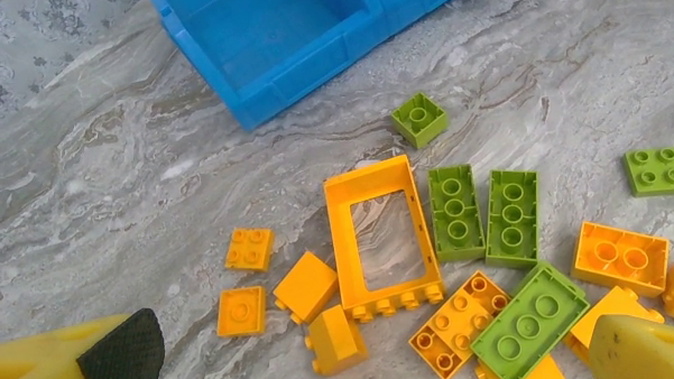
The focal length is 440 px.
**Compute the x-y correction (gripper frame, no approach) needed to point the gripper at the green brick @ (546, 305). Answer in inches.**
Right: 4.0 inches / down: 4.2 inches

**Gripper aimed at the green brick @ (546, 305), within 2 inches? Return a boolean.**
False

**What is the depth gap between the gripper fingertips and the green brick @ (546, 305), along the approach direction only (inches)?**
Around 5.0 inches

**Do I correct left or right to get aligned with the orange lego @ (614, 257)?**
Right

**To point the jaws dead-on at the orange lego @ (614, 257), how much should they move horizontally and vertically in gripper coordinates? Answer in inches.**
Right: 5.9 inches / down: 3.5 inches

